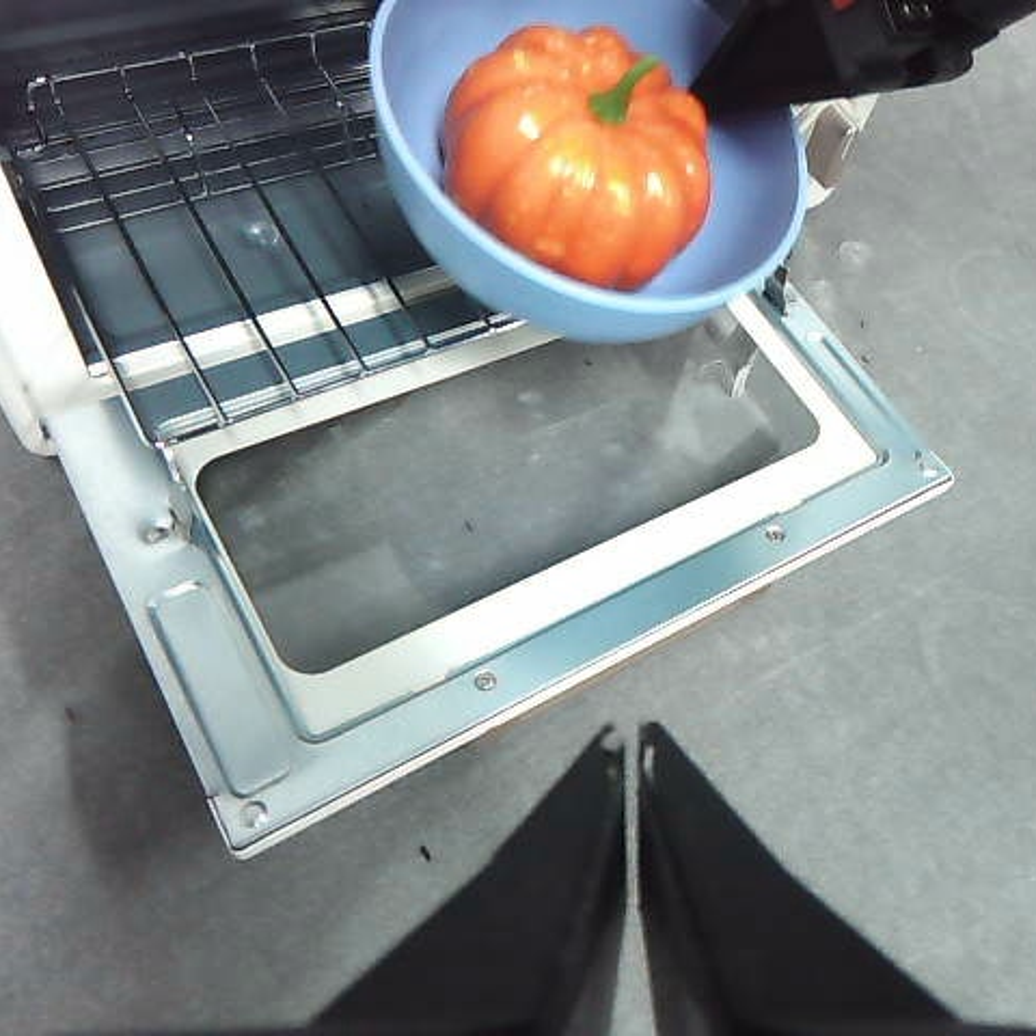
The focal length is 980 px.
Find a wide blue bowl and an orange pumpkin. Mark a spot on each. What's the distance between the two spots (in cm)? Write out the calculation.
Wide blue bowl: pixel (428, 42), depth ~ 30.1 cm
Orange pumpkin: pixel (577, 150), depth ~ 28.1 cm
Offset across the image ~ 6.1 cm
Depth offset = 30.1 - 28.1 = 2.0 cm
Straight-line distance = sqrt(offset across the image**2 + depth offset**2) = sqrt(6.1**2 + 2.0**2) = 6.4 cm
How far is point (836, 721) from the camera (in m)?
0.378
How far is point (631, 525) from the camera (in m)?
0.402
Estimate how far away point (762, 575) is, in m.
0.352
